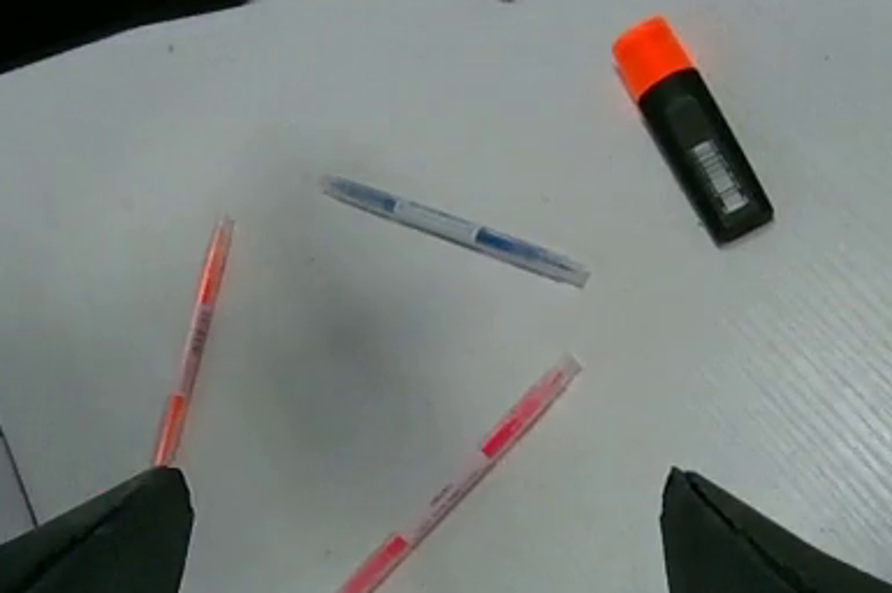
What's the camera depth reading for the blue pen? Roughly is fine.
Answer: roughly 42 cm
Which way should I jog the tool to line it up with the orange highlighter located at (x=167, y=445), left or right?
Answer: left
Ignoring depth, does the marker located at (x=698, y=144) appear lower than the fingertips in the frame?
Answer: no
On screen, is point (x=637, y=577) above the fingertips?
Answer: no
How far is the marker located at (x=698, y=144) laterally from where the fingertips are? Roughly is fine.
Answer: 10 cm to the right
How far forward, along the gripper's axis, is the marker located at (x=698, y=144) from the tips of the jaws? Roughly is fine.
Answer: roughly 22 cm
